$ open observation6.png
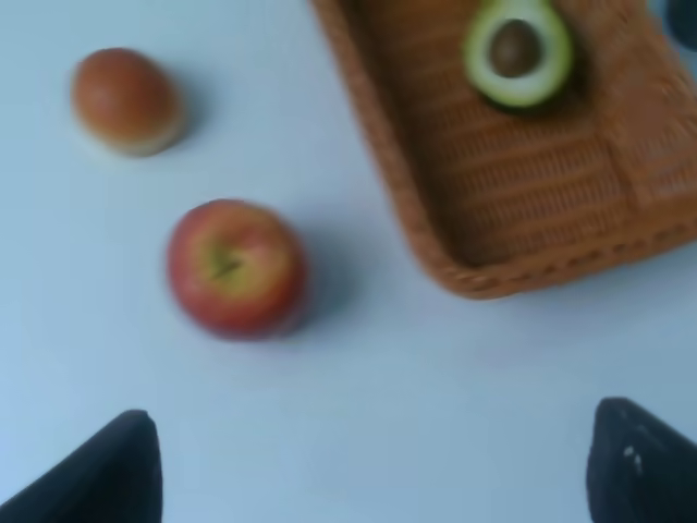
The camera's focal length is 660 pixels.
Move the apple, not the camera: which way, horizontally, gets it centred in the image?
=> Right
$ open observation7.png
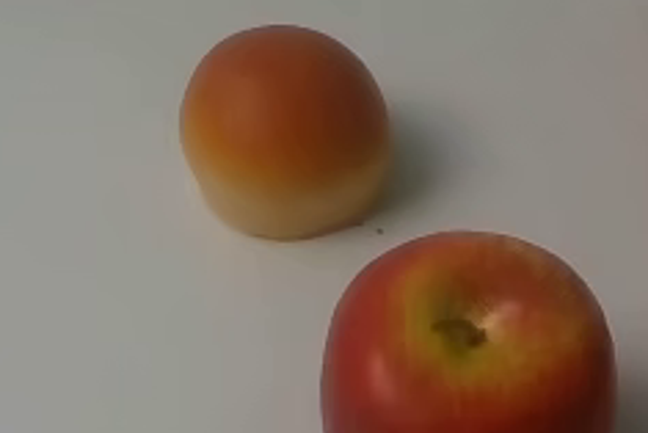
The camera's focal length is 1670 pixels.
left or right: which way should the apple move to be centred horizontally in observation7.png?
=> Left
